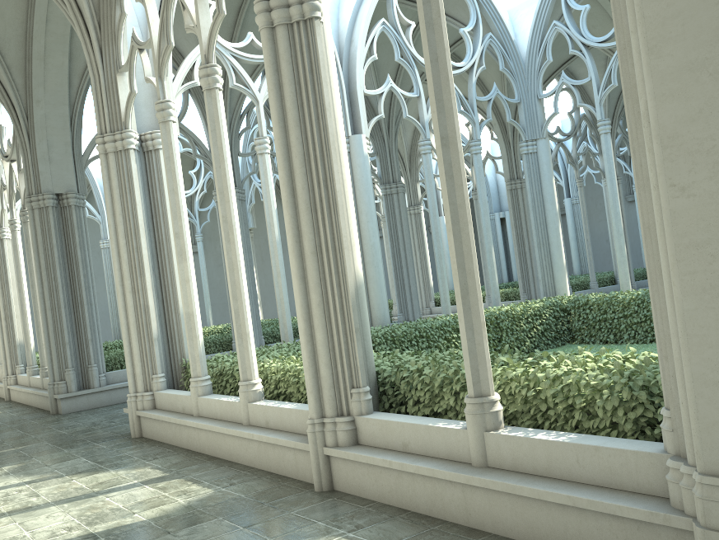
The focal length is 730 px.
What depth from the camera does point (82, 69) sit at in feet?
45.1

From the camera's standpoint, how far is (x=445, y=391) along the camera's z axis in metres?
5.51

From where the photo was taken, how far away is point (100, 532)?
5.52m

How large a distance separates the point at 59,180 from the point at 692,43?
12626 mm

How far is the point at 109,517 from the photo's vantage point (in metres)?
5.92

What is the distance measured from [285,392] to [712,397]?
17.4ft

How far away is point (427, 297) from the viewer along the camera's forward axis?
2480 centimetres

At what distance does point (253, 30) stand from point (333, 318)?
10.9 m

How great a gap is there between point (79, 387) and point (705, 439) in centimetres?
1241

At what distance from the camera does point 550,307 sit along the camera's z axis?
13.1m

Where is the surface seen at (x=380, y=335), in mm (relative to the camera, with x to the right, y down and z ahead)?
(304, 975, 10796)

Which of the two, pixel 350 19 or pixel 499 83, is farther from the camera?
pixel 499 83

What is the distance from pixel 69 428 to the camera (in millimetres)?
11275

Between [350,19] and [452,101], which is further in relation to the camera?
[350,19]

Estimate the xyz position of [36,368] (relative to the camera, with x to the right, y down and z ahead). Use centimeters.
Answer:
(-713, 218, 1595)

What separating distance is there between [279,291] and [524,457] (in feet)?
23.3

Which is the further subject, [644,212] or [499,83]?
[499,83]

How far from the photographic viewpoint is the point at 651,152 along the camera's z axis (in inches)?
136

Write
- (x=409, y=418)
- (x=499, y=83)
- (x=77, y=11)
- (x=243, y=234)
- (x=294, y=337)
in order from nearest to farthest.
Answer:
(x=409, y=418)
(x=77, y=11)
(x=243, y=234)
(x=294, y=337)
(x=499, y=83)

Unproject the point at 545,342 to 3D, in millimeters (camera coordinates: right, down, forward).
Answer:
(3299, 1287, 13011)

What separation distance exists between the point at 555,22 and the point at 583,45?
32.4 inches

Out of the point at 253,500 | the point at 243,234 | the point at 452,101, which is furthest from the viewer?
the point at 243,234

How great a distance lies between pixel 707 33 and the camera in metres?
3.11
